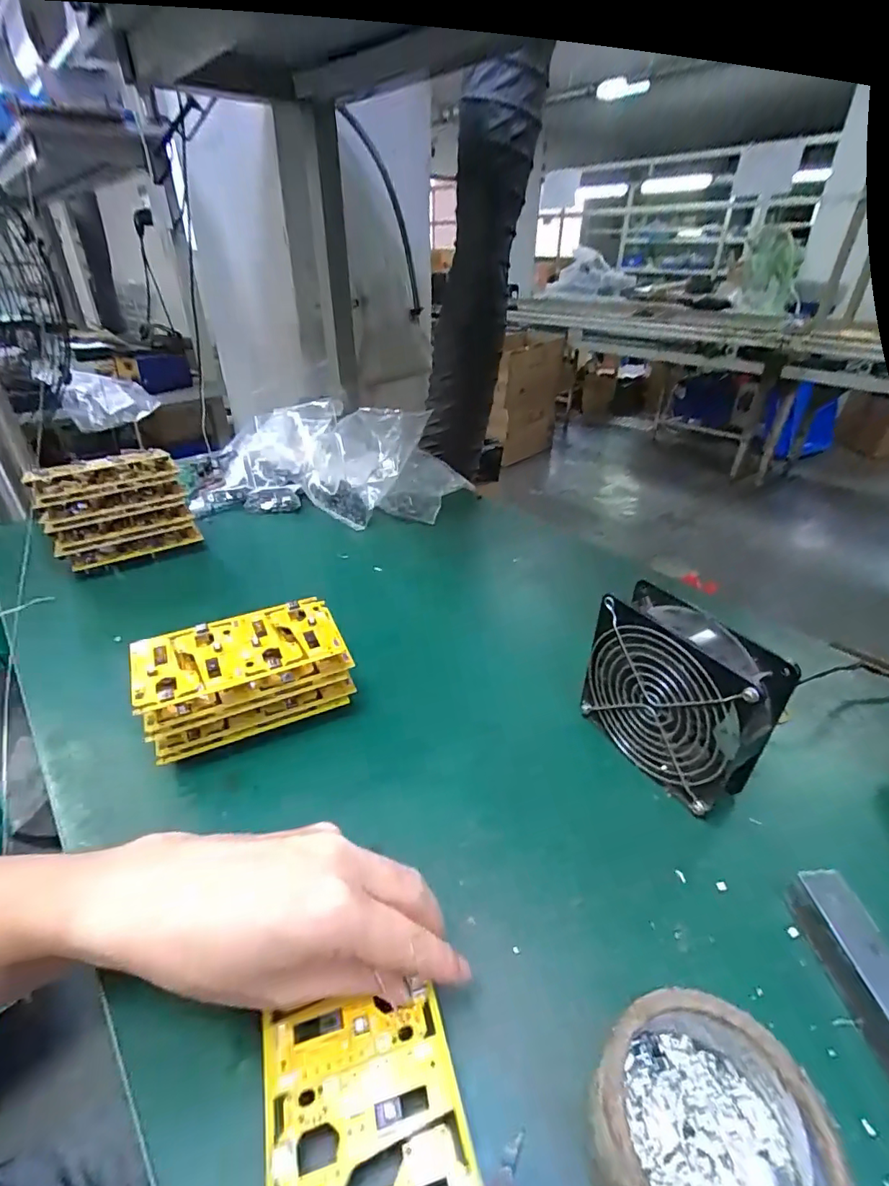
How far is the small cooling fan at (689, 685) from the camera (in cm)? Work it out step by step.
Edges: (592, 640), (768, 742)
Actual span ≈ 14.4 cm
Span in pixels = sqrt((768 - 592)^2 + (742 - 640)^2) = 203 px
Focal length ≈ 520 px
Depth = focal length * actual span / span in pixels = 520 * 14.4 / 203 = 36.9 cm
